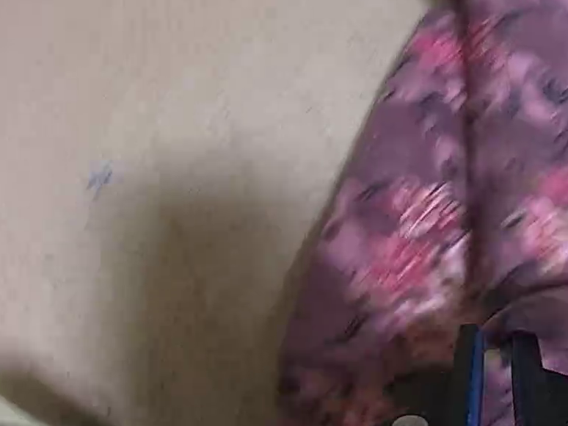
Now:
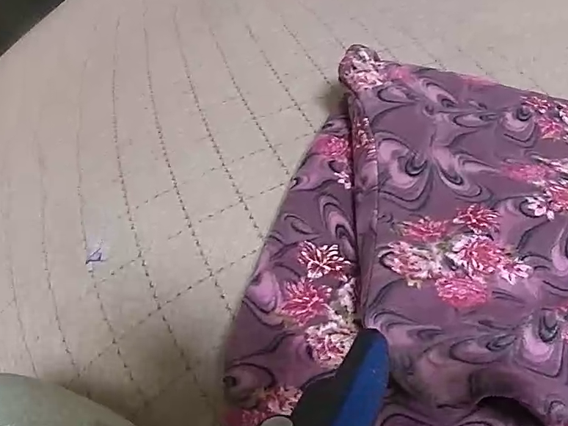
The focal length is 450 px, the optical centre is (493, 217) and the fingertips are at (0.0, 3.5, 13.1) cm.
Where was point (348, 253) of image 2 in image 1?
[461, 203]
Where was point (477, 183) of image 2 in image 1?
out of view
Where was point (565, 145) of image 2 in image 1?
out of view
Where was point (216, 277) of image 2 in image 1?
[266, 220]
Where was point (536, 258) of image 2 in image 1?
out of view
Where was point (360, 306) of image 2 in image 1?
[477, 277]
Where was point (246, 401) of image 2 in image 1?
[311, 415]
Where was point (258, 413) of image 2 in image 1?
out of view
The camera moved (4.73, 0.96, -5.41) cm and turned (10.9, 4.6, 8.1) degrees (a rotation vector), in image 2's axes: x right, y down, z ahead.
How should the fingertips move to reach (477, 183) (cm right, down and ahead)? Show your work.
In image 1: out of view, so can't triangulate
Depth by eye ≈ 24.0 cm
Right of the camera = (x − centre x) × depth ÷ focal length = (477 − 493) × 24.0 ÷ 450 = -0.9 cm
Down from the camera = (y − centre y) × depth ÷ focal length = (183 − 217) × 24.0 ÷ 450 = -1.8 cm
Offset = (right, down, depth) − fingertips = (-0.9, -1.8, 24.0) − (0.0, 3.5, 13.1) = (-0.9, -5.3, 10.9) cm
If I closed now, would that point be between the fingertips? no
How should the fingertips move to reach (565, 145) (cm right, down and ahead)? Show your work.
In image 1: out of view, so can't triangulate
Depth by eye ≈ 27.7 cm
Right of the camera = (x − centre x) × depth ÷ focal length = (565 − 493) × 27.7 ÷ 450 = 4.4 cm
Down from the camera = (y − centre y) × depth ÷ focal length = (145 − 217) × 27.7 ÷ 450 = -4.4 cm
Offset = (right, down, depth) − fingertips = (4.4, -4.4, 27.7) − (0.0, 3.5, 13.1) = (4.4, -7.9, 14.6) cm
If I closed now, would that point be between the fingertips? no
